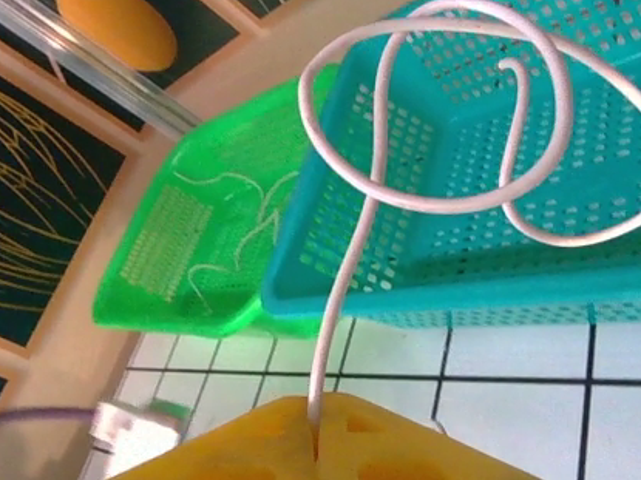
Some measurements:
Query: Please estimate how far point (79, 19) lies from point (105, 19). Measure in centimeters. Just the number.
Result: 4.4
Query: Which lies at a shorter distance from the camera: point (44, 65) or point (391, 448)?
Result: point (391, 448)
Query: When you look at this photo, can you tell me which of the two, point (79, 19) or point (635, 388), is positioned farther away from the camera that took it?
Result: point (79, 19)
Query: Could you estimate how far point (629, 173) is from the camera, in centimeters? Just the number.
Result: 37.5
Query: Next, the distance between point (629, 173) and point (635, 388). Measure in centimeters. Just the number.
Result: 13.3
